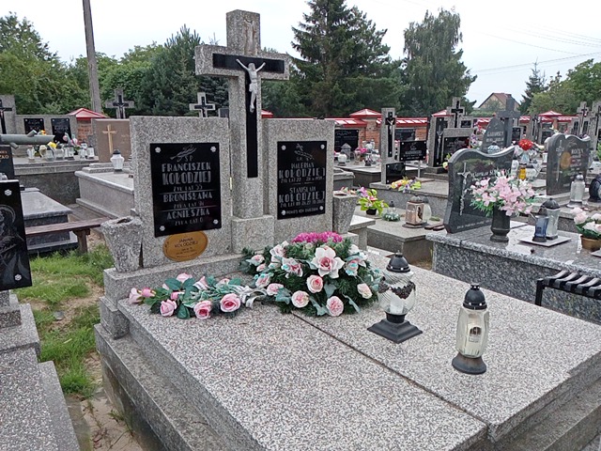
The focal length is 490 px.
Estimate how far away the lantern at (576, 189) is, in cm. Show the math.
Opposite edges: (580, 173), (574, 207)
Actual size ≈ 34.6 cm
Apparent size = √((580 - 574)² + (207 - 173)²) = 35 px
Distance = focal length × actual size / apparent size = 490 × 34.6 / 35 = 484.4 cm
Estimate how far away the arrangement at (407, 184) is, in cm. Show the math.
Opposite edges: (389, 185), (421, 185)
Actual size ≈ 37.7 cm
Apparent size = 421 - 389 = 32 px
Distance = focal length × actual size / apparent size = 490 × 37.7 / 32 = 577.3 cm
